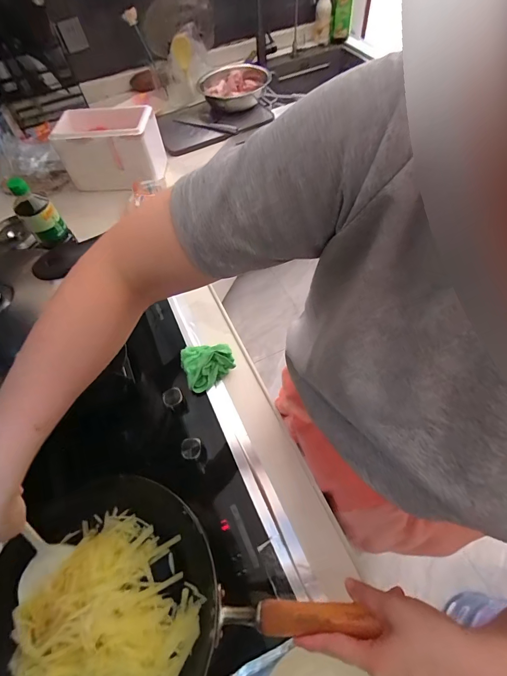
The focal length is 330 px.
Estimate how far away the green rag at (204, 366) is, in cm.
71.2
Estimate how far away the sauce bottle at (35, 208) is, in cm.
75.0
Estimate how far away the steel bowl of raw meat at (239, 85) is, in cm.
132.1
